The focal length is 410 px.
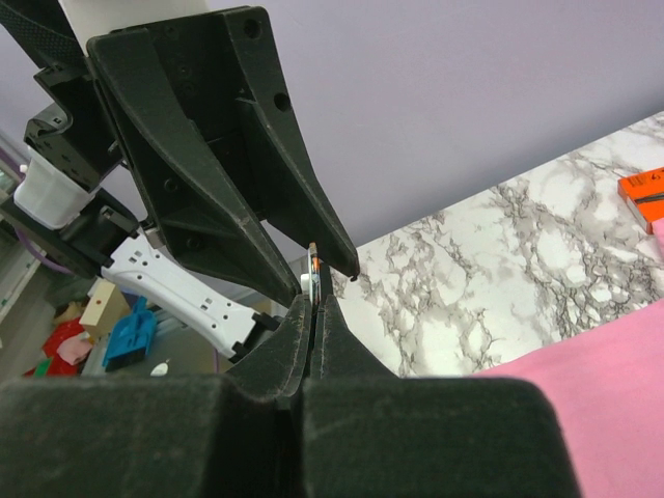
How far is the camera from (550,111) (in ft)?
2.332

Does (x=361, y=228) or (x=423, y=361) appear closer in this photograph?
(x=423, y=361)

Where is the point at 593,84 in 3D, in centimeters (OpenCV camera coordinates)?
(44.4, -28.6, 69.0)

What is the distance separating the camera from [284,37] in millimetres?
588

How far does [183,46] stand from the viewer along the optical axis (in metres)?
0.166

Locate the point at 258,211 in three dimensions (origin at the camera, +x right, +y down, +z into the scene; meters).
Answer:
(-0.040, -0.021, 0.215)

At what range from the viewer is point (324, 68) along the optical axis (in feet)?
2.040

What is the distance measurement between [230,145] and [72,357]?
2.420 m

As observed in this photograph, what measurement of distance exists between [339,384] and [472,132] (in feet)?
2.489

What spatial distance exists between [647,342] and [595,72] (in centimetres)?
47.0

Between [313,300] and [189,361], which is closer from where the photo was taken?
[313,300]

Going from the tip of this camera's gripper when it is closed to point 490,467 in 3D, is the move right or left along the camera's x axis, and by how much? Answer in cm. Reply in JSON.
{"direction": "right", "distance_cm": 1.7}

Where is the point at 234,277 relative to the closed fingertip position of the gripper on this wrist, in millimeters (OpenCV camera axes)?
(-37, -8, 28)

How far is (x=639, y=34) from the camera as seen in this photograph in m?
0.649

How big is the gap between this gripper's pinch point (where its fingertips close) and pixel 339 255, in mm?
26

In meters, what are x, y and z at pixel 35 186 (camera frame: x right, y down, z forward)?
(-0.292, -0.064, 0.394)

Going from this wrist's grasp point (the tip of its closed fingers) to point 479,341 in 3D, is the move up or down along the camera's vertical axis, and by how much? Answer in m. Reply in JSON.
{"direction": "down", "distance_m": 0.103}

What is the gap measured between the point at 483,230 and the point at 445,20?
331 mm

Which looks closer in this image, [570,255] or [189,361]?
[570,255]

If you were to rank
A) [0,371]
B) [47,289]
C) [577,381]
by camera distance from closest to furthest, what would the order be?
[577,381] → [0,371] → [47,289]

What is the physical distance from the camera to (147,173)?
0.562 feet

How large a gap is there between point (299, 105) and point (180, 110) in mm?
527

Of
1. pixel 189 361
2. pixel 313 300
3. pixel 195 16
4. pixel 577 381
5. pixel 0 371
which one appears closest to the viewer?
pixel 313 300

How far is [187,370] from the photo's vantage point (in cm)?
76.0

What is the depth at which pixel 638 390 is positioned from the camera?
42.6 centimetres

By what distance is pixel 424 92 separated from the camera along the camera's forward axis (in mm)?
664

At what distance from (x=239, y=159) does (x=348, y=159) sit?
0.542 meters
